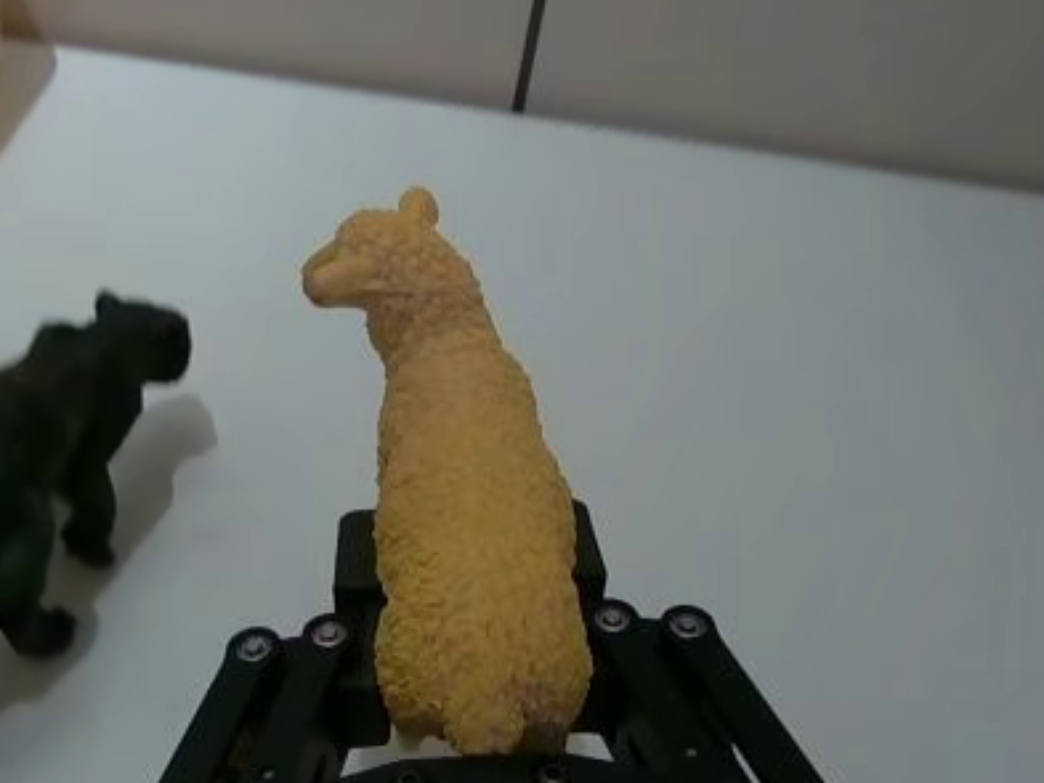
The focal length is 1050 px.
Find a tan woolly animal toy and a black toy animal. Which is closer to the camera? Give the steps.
Tan woolly animal toy: at (484, 664), depth: about 13.2 cm
Black toy animal: at (30, 436), depth: about 18.0 cm
Comparison: 13.2 < 18.0
Answer: tan woolly animal toy
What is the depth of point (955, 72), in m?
0.41
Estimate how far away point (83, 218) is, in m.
0.32
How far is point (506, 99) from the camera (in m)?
0.42
